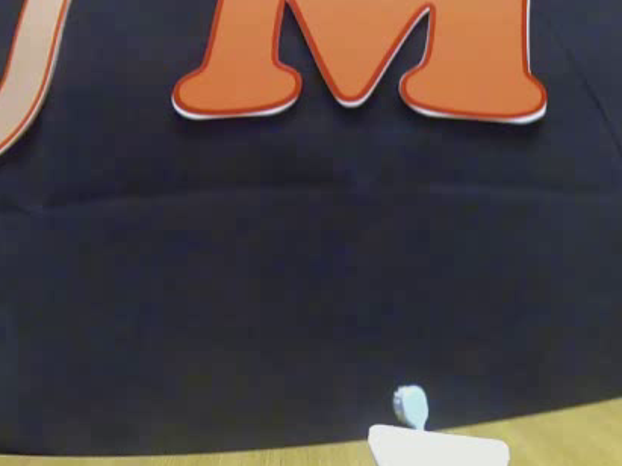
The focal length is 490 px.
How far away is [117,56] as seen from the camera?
1.504 ft

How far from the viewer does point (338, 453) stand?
1.690 feet

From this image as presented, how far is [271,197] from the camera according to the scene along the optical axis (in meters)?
0.495

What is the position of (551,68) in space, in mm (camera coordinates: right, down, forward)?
(256, -231, 487)

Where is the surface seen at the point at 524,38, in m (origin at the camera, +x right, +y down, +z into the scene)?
(0.218, -0.265, 0.479)

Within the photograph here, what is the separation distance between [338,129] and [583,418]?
511 millimetres

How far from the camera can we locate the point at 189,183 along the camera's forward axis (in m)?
0.487

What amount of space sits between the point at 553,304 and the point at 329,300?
0.276 m

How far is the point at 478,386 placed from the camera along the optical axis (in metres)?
0.537

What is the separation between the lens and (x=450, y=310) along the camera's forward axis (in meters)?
0.520

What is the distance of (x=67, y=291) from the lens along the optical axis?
49.2cm

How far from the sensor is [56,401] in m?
0.506

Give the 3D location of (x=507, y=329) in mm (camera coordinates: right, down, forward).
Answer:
(233, 128, 531)

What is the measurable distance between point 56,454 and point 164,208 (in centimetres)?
38.5

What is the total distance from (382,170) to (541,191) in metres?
0.187

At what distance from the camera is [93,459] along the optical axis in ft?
1.697

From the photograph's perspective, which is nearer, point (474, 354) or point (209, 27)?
point (209, 27)

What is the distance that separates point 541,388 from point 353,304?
28.9 cm

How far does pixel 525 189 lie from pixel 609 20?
291 mm
